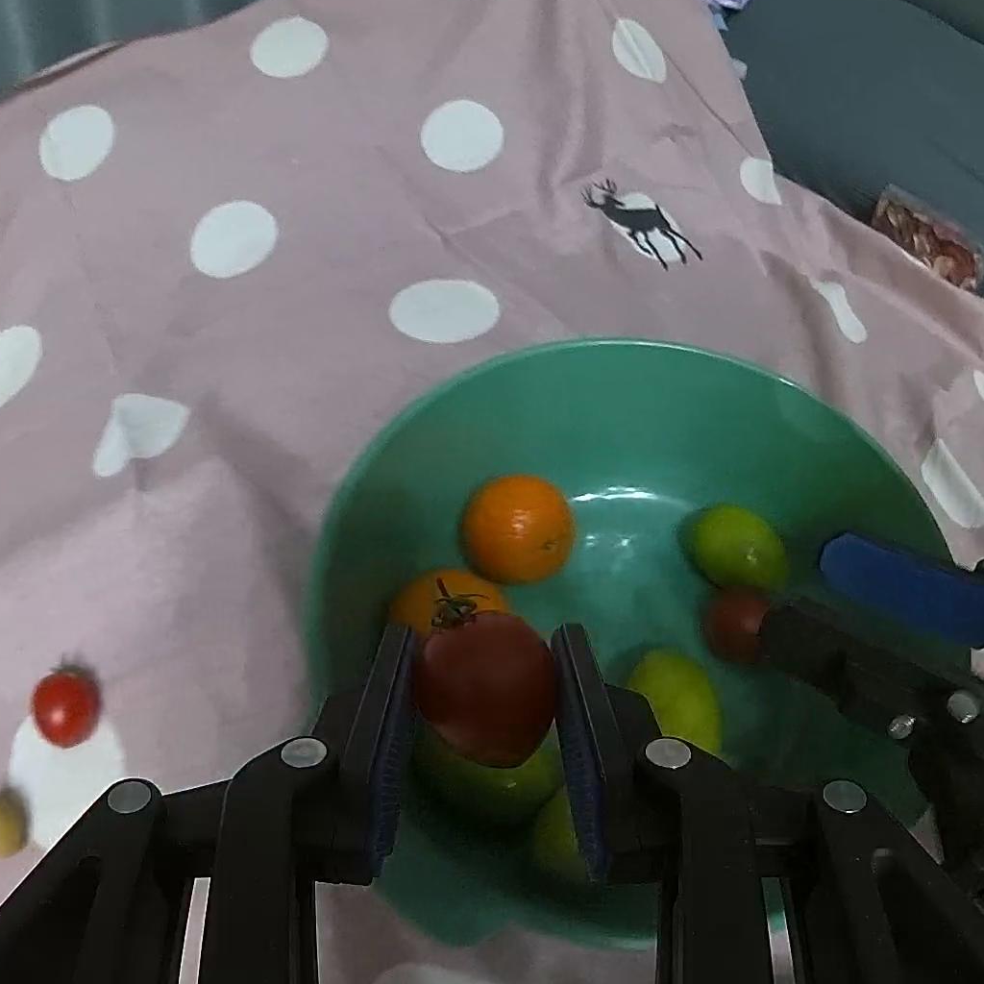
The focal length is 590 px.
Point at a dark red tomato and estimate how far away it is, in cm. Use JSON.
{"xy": [484, 675], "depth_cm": 10.3}
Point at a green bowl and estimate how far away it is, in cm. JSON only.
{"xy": [645, 436], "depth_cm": 24.4}
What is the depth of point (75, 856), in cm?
4.9
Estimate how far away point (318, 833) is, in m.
0.07
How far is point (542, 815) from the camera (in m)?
0.16
